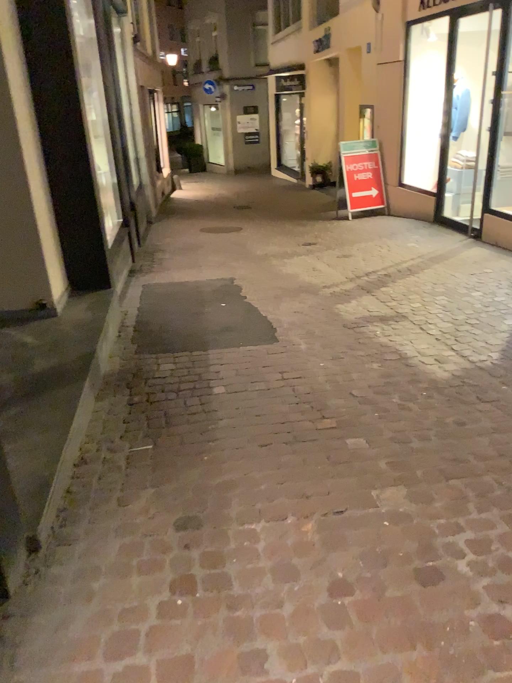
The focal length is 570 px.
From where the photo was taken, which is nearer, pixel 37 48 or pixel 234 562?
pixel 234 562

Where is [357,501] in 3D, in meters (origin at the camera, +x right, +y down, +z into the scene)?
(0.39, 0.64, 2.15)

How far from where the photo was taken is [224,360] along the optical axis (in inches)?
142

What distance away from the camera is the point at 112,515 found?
2.12 metres

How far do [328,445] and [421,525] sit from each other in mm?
640

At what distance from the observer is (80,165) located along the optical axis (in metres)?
4.29

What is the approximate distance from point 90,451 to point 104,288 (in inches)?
85.9

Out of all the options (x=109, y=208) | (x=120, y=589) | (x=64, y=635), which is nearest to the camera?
(x=64, y=635)

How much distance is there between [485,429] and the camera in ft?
8.66

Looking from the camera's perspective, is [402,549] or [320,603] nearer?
[320,603]

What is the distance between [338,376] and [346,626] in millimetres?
1813

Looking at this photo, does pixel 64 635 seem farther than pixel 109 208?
No

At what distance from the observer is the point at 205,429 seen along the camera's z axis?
2.75 meters

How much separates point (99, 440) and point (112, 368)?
2.91 ft

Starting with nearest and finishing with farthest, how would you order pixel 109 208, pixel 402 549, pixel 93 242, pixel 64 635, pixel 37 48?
pixel 64 635
pixel 402 549
pixel 37 48
pixel 93 242
pixel 109 208

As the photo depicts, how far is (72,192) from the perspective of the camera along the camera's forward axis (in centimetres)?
426

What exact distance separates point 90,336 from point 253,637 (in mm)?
2449

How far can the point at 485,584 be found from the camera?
5.70 ft

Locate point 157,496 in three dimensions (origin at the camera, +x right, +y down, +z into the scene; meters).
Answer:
(-0.38, 0.64, 2.23)

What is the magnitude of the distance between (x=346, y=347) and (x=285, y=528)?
1.89 metres

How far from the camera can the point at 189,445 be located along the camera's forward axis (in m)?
2.61

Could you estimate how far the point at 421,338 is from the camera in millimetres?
3805

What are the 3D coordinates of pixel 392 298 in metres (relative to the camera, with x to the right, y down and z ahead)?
(1.14, -0.29, 4.72)
